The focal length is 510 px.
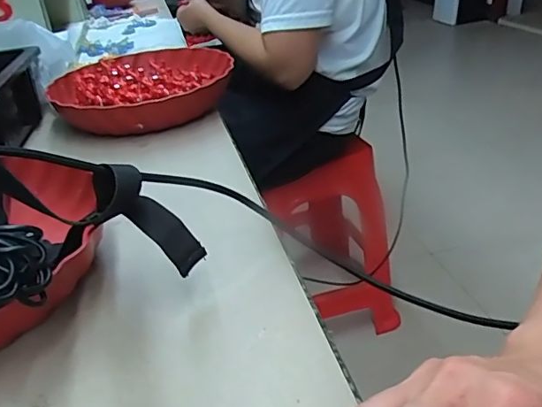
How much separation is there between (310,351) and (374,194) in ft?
2.867

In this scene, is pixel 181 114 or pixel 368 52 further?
pixel 368 52

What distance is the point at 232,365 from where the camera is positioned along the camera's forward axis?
0.292 meters

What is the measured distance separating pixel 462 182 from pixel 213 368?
89.46 inches

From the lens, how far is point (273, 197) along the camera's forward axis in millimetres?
1001

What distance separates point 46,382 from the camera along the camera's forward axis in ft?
0.937

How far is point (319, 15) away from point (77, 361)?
0.651 meters

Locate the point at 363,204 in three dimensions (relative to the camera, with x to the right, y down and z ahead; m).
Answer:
(0.202, 0.003, 1.135)

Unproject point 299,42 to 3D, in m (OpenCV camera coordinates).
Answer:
(0.043, -0.251, 0.802)

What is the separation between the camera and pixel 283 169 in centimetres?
94.4

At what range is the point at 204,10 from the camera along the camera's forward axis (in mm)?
934

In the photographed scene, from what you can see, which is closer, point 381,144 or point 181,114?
point 181,114

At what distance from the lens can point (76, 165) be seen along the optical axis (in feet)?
0.956

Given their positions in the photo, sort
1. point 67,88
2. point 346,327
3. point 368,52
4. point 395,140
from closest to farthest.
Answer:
point 67,88
point 368,52
point 395,140
point 346,327

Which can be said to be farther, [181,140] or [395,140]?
[395,140]

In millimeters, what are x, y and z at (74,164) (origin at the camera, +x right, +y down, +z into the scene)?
(-116, -23, 291)

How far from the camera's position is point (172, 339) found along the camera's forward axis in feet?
1.037

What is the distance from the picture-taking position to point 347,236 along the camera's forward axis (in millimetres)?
1538

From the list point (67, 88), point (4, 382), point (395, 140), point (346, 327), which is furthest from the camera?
point (346, 327)

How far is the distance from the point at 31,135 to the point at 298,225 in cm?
88.7

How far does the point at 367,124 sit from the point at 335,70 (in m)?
0.210

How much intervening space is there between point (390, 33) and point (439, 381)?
80.6cm

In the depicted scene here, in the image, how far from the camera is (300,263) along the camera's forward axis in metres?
1.570
